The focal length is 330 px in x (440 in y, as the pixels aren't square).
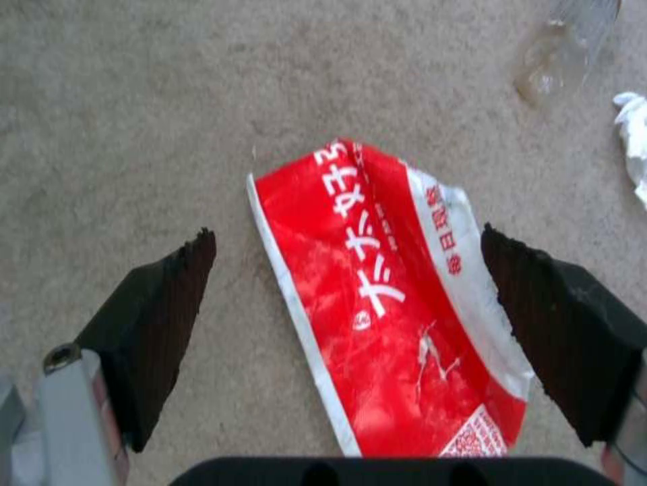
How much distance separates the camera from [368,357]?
15.8 centimetres

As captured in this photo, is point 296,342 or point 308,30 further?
point 308,30

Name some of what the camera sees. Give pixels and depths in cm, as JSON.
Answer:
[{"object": "red-and-white foil snack packet", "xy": [387, 317], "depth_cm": 16.2}]

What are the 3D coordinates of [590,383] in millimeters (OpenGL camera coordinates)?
(63, -25, -77)

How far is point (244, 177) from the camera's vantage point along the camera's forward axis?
0.607ft

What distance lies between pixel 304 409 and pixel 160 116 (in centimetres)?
14.0

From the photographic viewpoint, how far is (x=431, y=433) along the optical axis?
153 mm

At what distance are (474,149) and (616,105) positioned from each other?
16.7cm

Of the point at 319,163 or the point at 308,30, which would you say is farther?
the point at 308,30

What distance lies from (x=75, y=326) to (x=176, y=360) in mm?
88

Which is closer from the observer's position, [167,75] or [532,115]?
[167,75]

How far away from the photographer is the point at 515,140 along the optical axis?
240mm

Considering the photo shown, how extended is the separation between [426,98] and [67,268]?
224 mm

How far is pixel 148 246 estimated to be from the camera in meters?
0.163

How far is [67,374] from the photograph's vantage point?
0.064m

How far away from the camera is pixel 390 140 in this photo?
0.216 metres

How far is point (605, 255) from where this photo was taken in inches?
9.37

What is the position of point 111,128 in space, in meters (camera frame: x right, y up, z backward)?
(-0.111, 0.045, -0.170)
